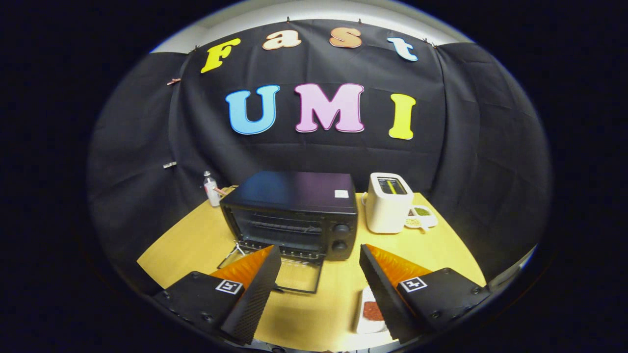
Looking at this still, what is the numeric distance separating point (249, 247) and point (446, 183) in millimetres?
1124

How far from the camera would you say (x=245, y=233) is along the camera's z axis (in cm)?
41.9

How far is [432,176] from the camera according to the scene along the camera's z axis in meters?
0.884

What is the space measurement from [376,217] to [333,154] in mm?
486

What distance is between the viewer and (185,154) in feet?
2.421

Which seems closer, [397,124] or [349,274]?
[349,274]

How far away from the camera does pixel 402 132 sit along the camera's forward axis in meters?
0.769

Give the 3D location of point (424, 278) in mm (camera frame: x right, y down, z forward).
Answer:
(62, 64, 61)

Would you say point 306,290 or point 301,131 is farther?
point 301,131

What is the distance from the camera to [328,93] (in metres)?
0.696

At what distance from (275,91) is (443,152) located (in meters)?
1.083

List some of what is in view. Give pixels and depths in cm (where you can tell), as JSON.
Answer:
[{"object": "wooden table", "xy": [196, 239], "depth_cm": 42.0}, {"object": "black toaster oven", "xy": [299, 208], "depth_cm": 32.2}, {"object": "white pop-up toaster", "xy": [386, 201], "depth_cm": 42.6}, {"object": "small bottle", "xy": [211, 188]}]

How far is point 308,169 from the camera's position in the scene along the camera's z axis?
0.866m

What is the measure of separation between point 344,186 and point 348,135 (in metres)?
0.484

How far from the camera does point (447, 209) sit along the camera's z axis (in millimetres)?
817

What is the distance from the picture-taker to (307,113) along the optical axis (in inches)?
29.24

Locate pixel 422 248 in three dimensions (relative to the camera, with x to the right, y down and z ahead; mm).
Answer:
(313, 229, 375)

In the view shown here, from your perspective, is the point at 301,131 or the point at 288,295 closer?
the point at 288,295
